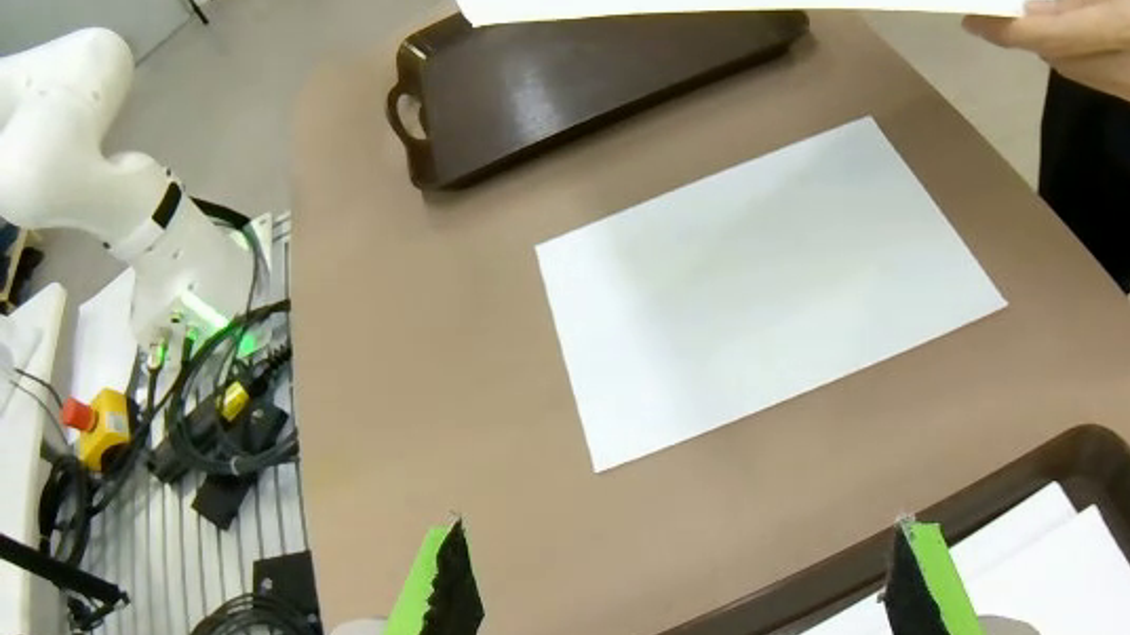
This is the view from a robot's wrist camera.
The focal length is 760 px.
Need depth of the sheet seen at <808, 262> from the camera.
0.538 meters
